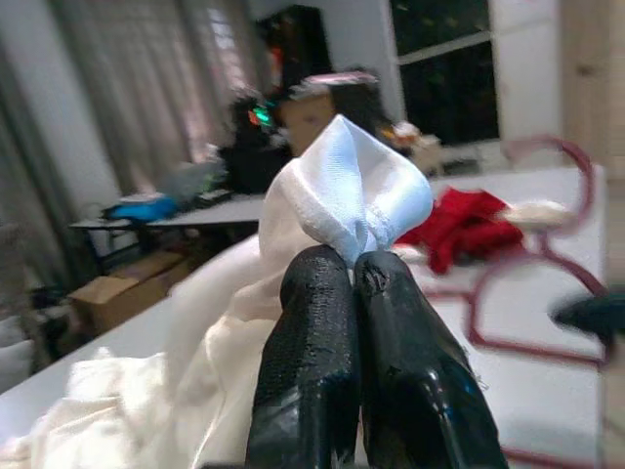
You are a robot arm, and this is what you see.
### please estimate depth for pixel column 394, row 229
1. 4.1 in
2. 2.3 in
1

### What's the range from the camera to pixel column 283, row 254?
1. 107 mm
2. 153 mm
1

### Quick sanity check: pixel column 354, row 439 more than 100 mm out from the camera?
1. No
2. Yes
1

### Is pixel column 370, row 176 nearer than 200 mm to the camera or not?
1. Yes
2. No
1

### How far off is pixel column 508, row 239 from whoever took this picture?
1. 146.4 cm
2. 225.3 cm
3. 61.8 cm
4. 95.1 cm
3

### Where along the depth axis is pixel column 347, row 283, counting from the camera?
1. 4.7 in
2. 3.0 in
2

